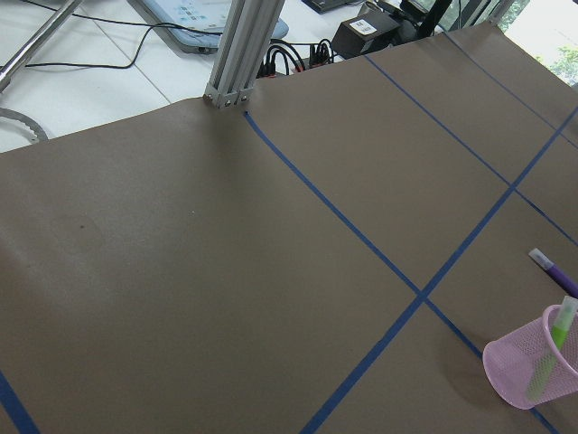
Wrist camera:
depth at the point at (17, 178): 16.4 inches
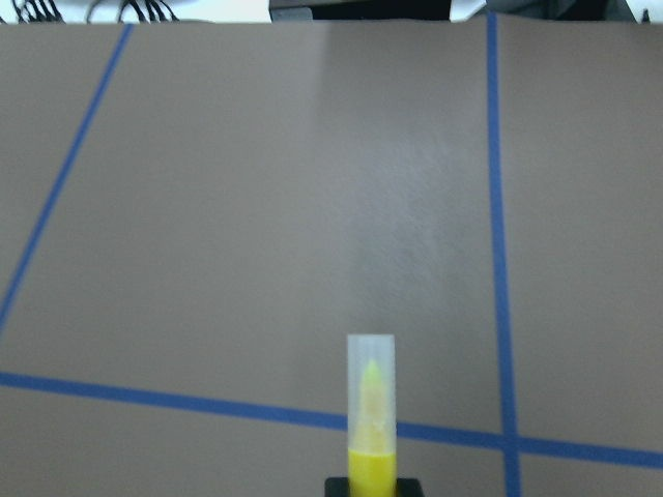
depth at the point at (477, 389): 13.8 inches
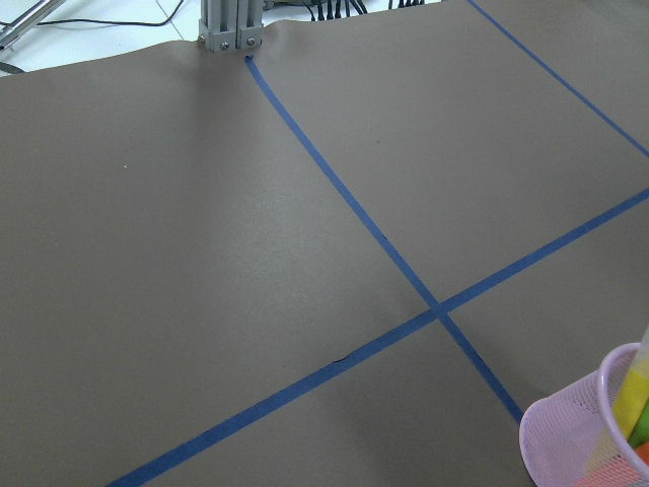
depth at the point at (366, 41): 23.8 inches
